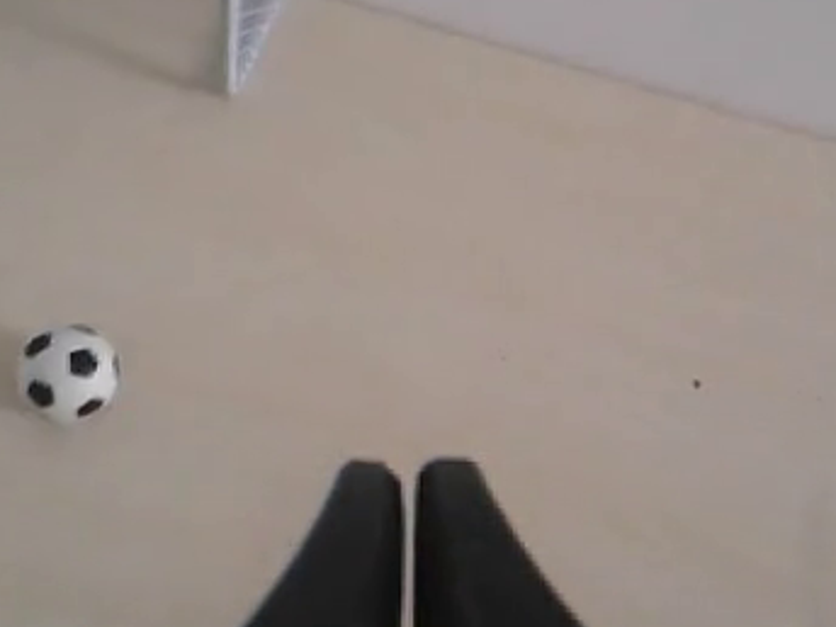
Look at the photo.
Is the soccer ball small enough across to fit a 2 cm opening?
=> no
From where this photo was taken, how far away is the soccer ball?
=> about 41.9 cm
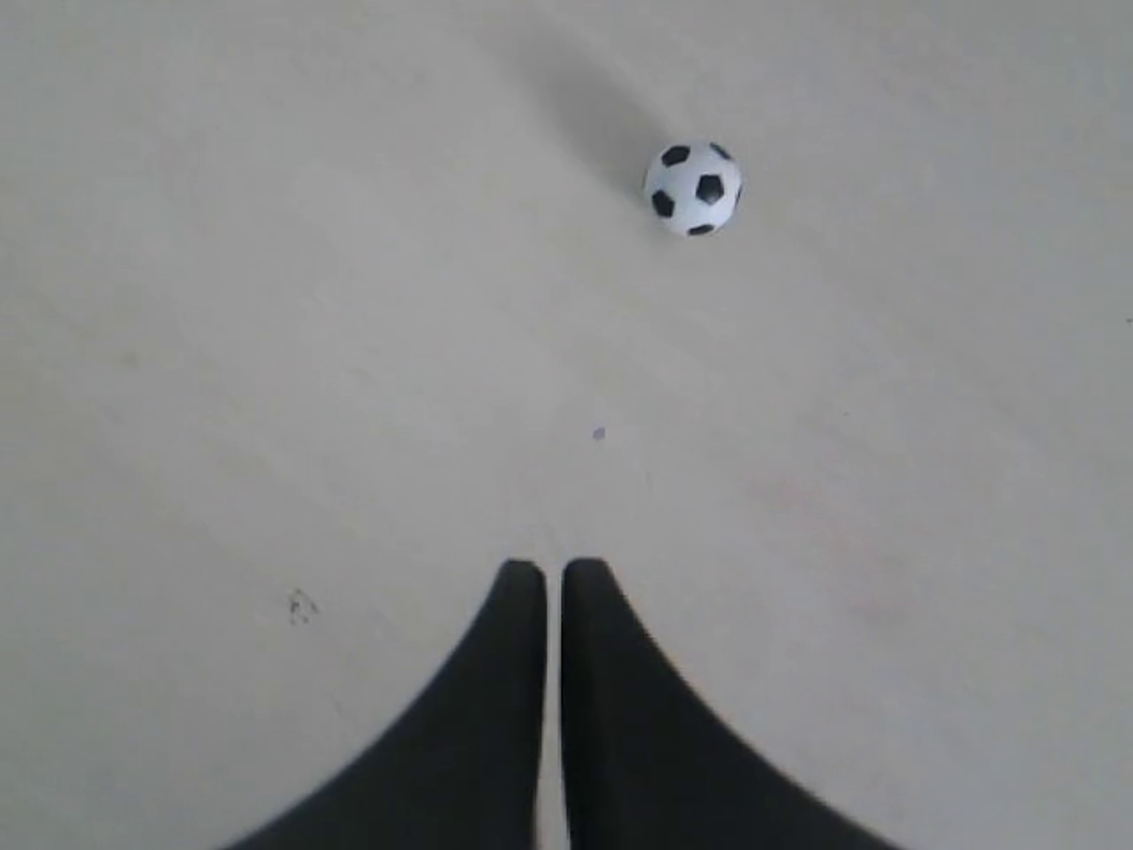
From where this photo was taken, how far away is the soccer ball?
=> about 30.8 cm
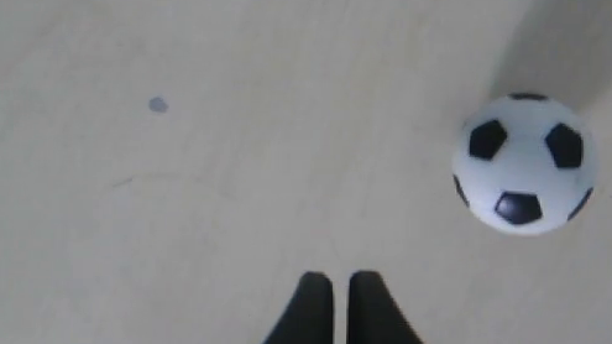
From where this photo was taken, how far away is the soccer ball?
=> about 14.2 cm
